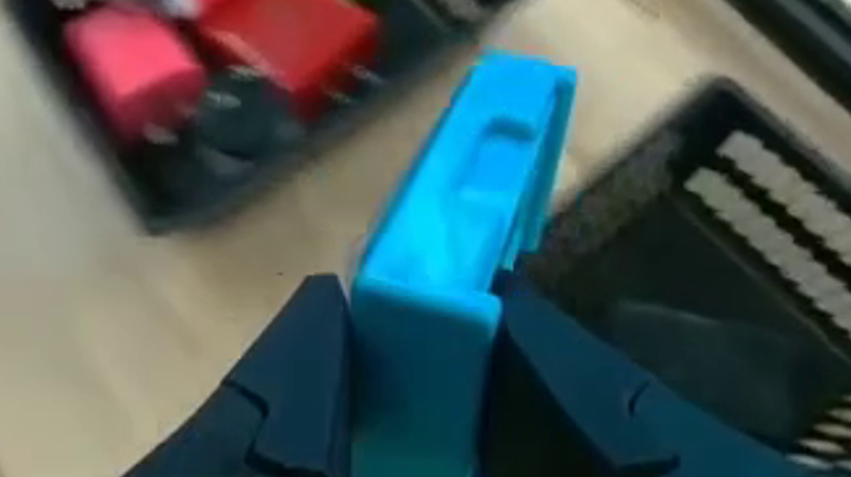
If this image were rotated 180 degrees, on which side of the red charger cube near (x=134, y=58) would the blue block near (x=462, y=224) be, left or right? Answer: left
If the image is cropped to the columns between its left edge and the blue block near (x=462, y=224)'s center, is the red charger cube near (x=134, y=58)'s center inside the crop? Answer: yes
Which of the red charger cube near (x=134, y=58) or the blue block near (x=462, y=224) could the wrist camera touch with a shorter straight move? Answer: the blue block
